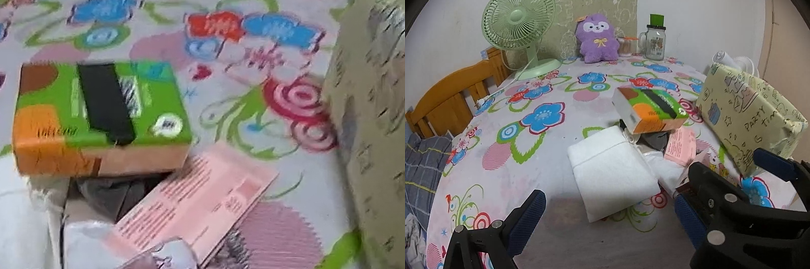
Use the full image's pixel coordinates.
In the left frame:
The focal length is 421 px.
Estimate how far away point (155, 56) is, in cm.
31.1
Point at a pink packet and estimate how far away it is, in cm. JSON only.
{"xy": [196, 204], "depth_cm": 18.5}
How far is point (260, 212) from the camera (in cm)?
19.9
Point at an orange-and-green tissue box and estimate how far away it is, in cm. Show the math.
Position in the image: (100, 116)
Edge pixels: (13, 120), (187, 116)
Size in the image = sqrt((187 - 13)^2 + (120 - 116)^2) = 174 px
Physical size: about 7.0 cm
Distance from the camera = focal length * physical size / size in the image = 421 * 7.0 / 174 = 16.9 cm
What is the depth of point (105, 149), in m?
0.158
